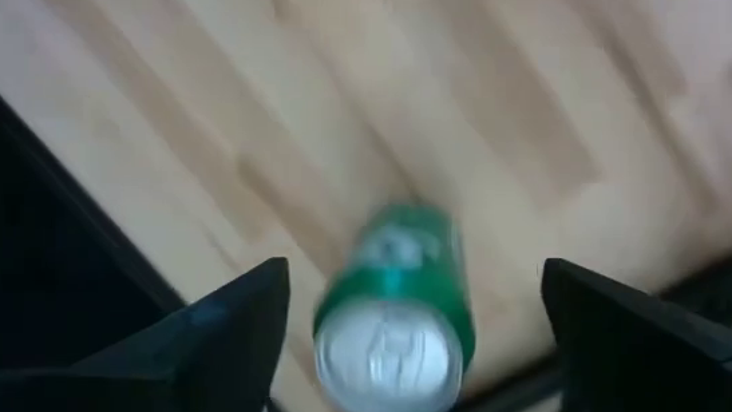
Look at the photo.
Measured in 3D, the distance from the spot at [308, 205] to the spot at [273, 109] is 2.5 in.
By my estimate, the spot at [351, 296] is 6.6 in from the camera.
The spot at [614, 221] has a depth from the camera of 10.0 in.
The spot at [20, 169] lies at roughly 12.3 in from the camera.
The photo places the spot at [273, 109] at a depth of 10.7 in.
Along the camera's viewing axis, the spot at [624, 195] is 9.8 in out.
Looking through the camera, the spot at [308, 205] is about 11.3 in away.
